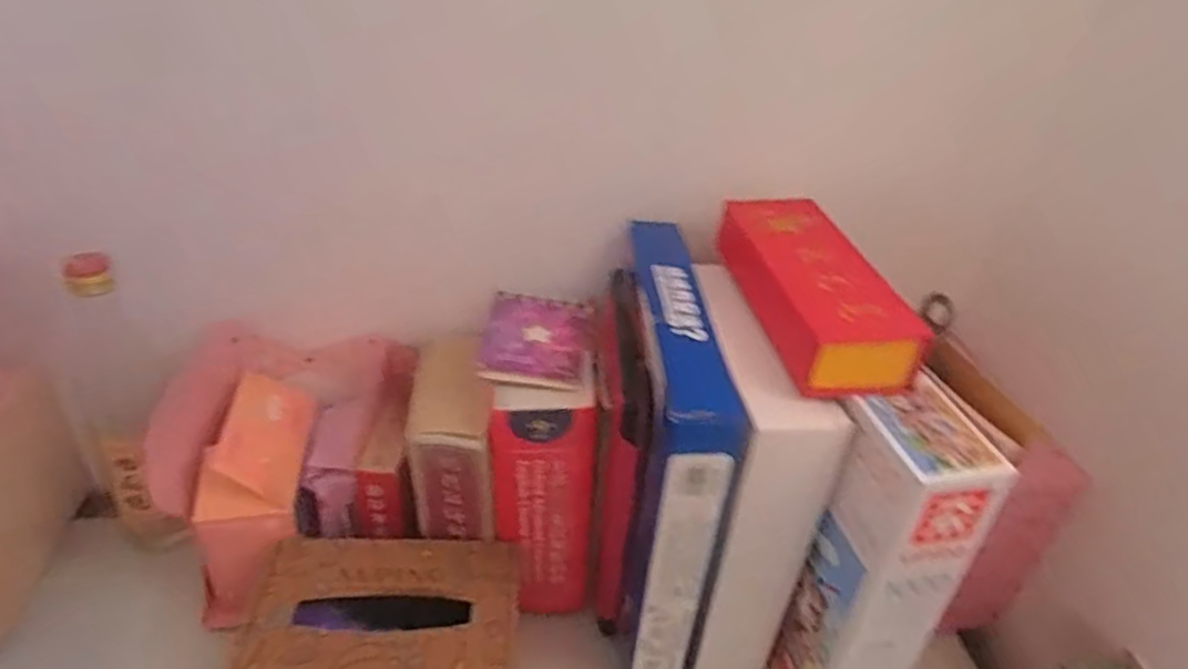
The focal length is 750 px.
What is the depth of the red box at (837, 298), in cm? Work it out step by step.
Opposite edges: (727, 201), (903, 391)
Actual size: about 17.5 cm
Size in the image = sqrt((903 - 727)^2 + (391 - 201)^2) = 259 px
Distance from the camera = focal length * actual size / size in the image = 750 * 17.5 / 259 = 50.7 cm
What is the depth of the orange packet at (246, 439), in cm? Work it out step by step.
Opposite edges: (266, 375), (230, 519)
Actual size: about 11.5 cm
Size in the image = sqrt((266 - 230)^2 + (519 - 375)^2) = 148 px
Distance from the camera = focal length * actual size / size in the image = 750 * 11.5 / 148 = 58.3 cm
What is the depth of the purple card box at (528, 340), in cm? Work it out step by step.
Opposite edges: (481, 332), (590, 349)
Actual size: about 8.4 cm
Size in the image = sqrt((590 - 481)^2 + (349 - 332)^2) = 110 px
Distance from the camera = focal length * actual size / size in the image = 750 * 8.4 / 110 = 57.3 cm
